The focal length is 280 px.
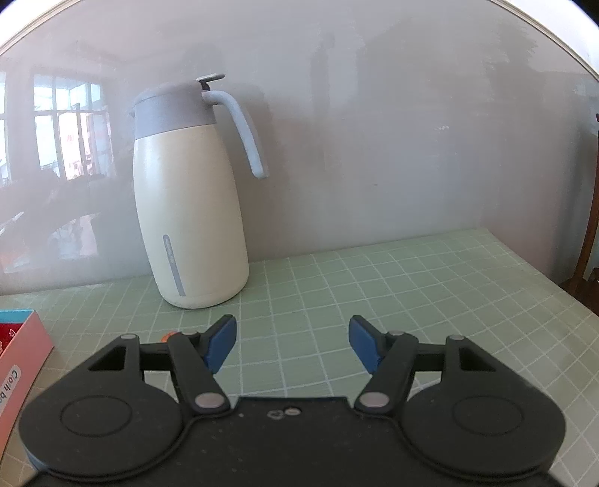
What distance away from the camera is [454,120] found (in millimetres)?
389

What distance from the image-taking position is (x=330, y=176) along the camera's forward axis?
40.8cm

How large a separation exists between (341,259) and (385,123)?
22.2 cm

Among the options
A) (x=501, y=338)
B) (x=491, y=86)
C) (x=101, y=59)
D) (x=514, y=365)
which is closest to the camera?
(x=514, y=365)

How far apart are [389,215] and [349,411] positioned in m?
0.431

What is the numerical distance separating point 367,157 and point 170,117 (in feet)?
0.946

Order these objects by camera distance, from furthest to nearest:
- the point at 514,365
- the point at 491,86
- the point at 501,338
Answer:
the point at 491,86 > the point at 501,338 > the point at 514,365

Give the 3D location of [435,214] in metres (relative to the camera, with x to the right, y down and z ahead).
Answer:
(0.258, -0.074, 0.456)

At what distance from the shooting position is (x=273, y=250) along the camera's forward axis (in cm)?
44.2

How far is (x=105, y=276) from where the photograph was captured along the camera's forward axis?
420mm

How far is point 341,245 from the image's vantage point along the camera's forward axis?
17.97 inches

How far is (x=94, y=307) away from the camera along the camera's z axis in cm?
33.2

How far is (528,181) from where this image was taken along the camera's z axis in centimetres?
45.7

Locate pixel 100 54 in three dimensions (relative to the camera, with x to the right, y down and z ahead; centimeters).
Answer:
(-30.2, -31.6, 27.1)

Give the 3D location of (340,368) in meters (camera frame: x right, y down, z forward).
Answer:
(0.041, 0.099, 0.229)

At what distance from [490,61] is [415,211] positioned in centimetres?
36.6

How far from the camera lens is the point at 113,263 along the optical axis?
41.4cm

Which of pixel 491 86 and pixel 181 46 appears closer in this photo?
pixel 181 46

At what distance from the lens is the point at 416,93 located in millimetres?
366

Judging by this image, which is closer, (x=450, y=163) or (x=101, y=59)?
(x=101, y=59)

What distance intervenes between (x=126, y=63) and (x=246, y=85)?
19.8 centimetres

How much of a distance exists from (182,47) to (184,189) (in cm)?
23.9

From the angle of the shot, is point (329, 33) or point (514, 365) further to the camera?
point (329, 33)
